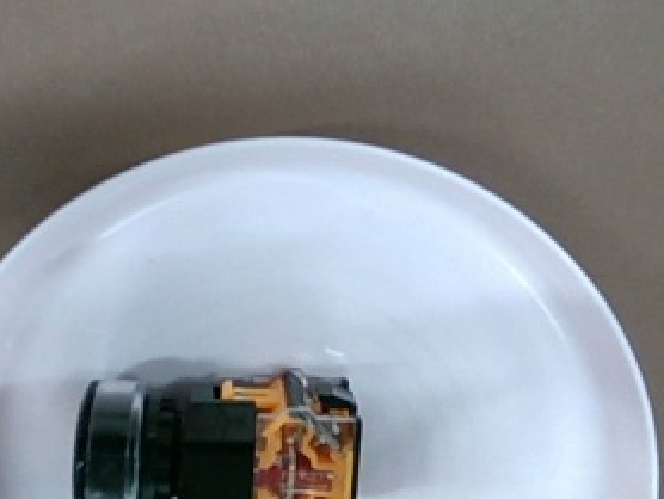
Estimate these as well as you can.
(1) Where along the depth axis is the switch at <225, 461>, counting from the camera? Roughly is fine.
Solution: 22 cm
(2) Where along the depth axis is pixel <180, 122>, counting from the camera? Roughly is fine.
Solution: 23 cm
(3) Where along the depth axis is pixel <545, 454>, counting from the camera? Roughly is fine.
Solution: 25 cm
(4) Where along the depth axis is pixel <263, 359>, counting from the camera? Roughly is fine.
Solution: 24 cm
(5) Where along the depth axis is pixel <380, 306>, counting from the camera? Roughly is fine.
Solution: 24 cm
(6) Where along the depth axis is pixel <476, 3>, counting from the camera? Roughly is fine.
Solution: 23 cm
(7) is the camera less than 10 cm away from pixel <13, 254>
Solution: nope
